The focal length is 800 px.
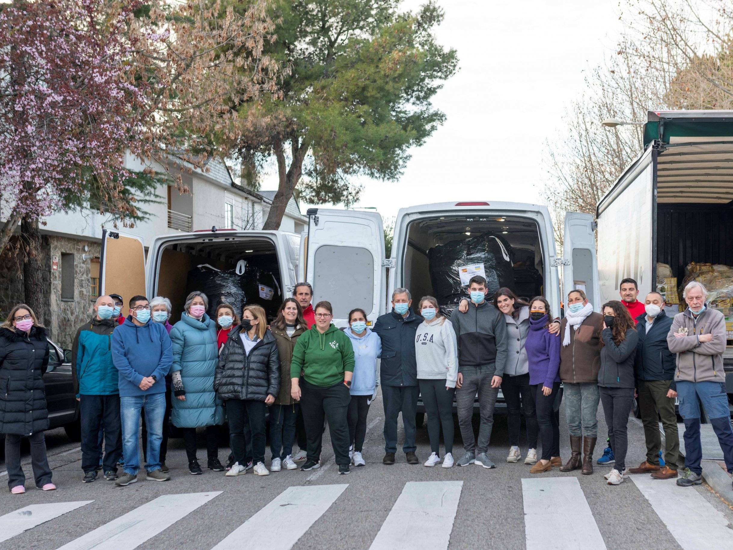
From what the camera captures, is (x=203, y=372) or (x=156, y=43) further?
(x=156, y=43)

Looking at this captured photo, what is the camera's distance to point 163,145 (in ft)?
54.8

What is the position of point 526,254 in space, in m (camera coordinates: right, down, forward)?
(2.29, -0.30, 11.48)

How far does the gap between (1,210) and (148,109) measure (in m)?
5.84

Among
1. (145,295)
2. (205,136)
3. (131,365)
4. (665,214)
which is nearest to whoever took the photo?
(131,365)

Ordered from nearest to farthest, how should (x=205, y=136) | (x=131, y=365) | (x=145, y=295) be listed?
(x=131, y=365) < (x=145, y=295) < (x=205, y=136)

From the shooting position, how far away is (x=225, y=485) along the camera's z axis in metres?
7.06

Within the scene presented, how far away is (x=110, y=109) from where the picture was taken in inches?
520

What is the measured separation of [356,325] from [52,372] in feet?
11.9

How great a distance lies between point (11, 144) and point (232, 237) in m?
4.53

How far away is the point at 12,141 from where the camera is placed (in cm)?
1210

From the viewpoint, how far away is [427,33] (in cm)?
2531

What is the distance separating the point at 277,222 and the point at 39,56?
13363 millimetres

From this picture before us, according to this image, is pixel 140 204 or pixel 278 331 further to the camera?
pixel 140 204

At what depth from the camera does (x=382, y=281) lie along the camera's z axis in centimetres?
877

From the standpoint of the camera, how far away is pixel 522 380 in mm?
7776

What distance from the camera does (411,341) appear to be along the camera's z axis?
7.89 metres

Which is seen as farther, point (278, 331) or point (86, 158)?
point (86, 158)

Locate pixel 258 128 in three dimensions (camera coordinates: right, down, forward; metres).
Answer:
(-2.92, -3.96, 21.64)

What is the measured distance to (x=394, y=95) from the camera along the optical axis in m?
23.4

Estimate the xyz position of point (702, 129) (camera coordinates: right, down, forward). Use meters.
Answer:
(3.59, -1.55, 8.59)

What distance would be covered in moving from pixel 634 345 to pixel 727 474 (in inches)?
49.4

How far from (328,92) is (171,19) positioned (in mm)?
7265
